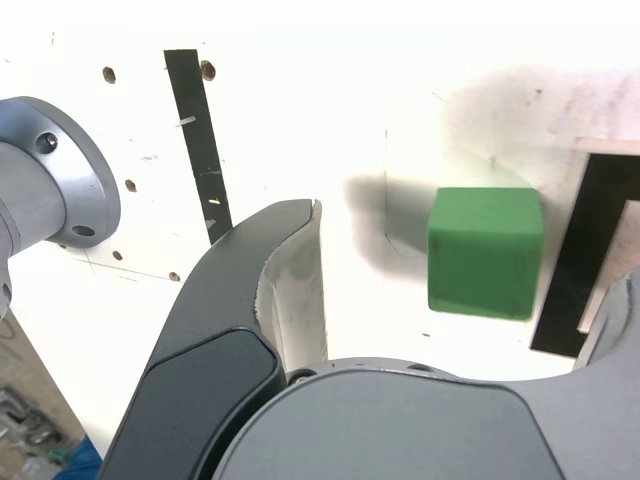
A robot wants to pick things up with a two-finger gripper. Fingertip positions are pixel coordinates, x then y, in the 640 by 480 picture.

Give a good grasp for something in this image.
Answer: [[410, 234], [562, 242]]

